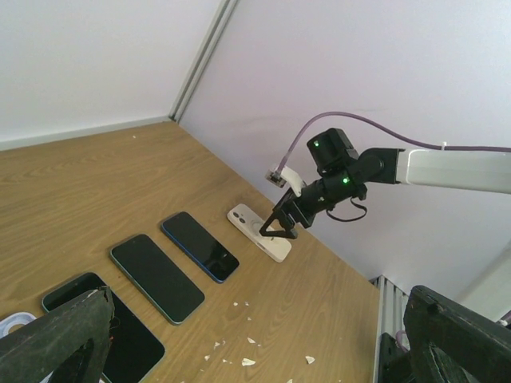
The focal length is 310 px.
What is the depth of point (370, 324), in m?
0.65
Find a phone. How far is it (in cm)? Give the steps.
Location: (185, 231)
Endpoints: (169, 217), (230, 274)
Size in the image = sqrt((230 - 169)^2 + (274 - 217)^2) = 83 px
Real size ≈ 14.7 cm
Distance from the camera = focal length * real size / size in the image = 310 * 14.7 / 83 = 54.9 cm
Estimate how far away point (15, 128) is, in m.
0.51
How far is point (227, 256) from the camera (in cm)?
56.6
